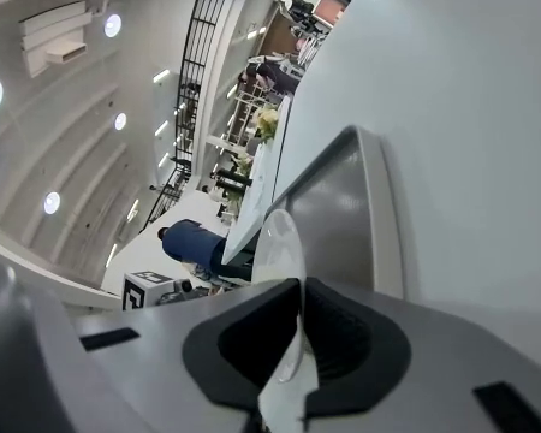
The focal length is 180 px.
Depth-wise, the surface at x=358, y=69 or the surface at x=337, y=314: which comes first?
the surface at x=337, y=314

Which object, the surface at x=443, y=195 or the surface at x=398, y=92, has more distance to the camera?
the surface at x=398, y=92

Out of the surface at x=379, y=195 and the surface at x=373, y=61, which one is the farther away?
the surface at x=373, y=61

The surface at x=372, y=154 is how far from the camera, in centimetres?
approx. 14.5 cm

